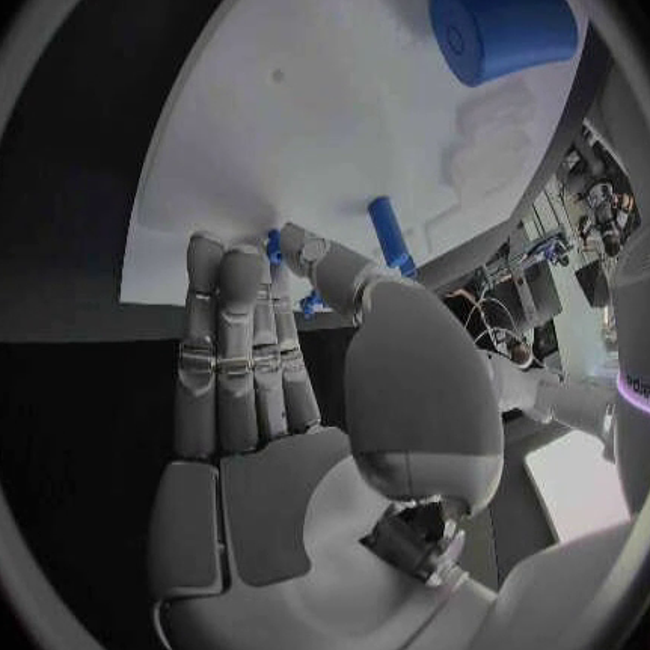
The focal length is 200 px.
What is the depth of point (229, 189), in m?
0.087
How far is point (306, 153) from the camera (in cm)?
8.5
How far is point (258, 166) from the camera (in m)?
0.082
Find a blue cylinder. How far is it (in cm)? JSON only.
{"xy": [395, 252], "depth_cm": 11.9}
